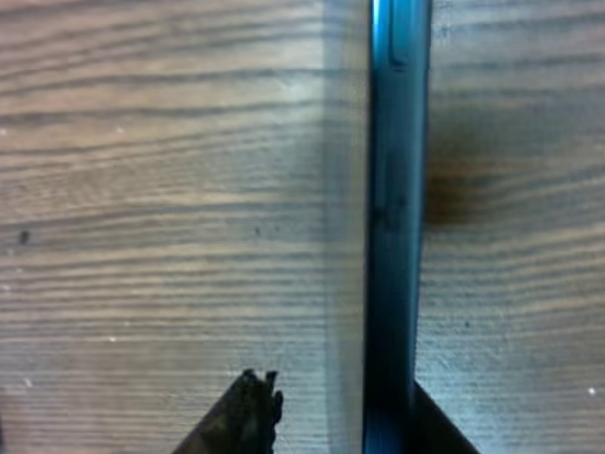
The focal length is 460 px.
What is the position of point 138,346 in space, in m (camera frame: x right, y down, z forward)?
(-0.057, 0.042, 0.164)

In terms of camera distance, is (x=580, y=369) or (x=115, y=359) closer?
(x=580, y=369)

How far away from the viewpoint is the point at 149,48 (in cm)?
13.8

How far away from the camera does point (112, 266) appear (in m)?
0.158

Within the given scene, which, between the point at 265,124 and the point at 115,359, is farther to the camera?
the point at 115,359

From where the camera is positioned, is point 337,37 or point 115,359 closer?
point 337,37

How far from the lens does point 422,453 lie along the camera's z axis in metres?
0.066

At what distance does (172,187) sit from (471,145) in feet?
0.297

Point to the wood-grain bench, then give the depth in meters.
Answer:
[98,162], 0.150 meters

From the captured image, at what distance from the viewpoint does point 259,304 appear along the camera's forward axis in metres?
0.150

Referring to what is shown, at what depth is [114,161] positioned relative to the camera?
0.149 metres

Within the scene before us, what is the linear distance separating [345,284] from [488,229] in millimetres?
46

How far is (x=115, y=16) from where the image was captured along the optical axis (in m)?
0.137

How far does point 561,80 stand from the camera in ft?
0.379

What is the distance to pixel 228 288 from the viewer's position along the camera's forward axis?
151 mm

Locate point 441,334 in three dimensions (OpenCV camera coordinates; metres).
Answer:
(0.043, 0.033, 0.139)

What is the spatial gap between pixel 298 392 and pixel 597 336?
0.095 metres

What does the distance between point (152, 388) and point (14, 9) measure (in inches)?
5.07
